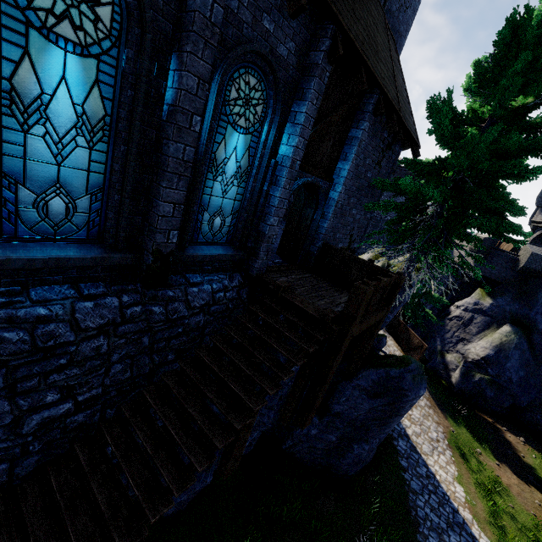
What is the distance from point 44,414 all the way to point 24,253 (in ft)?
8.26

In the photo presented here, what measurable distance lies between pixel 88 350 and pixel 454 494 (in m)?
16.6

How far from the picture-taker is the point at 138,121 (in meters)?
4.05

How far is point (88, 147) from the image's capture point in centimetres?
390

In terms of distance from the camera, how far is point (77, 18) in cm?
328

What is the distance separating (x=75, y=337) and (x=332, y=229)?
8845 mm

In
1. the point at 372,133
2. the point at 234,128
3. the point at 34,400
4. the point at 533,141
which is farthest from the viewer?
the point at 372,133

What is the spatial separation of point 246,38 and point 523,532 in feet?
67.2

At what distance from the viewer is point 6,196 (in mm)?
3494

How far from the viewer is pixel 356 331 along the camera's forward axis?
21.2 feet

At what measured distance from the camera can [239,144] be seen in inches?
228

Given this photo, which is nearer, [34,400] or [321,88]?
[34,400]

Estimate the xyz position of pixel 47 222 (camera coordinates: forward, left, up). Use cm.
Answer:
(393, 324, 71)

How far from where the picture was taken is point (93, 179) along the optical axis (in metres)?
4.11

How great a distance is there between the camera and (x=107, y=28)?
3504mm

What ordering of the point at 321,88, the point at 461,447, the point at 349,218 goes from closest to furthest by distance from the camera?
the point at 321,88 < the point at 349,218 < the point at 461,447

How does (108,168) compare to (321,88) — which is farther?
(321,88)

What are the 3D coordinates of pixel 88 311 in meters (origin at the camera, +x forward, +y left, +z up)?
(4.34, 2.93, -0.64)

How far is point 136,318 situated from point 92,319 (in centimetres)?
78

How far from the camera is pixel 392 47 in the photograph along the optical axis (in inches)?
410

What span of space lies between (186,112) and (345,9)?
4.80 meters

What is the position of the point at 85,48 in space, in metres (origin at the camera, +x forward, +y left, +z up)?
(3.44, 2.36, 2.82)

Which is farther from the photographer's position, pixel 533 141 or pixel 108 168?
pixel 533 141
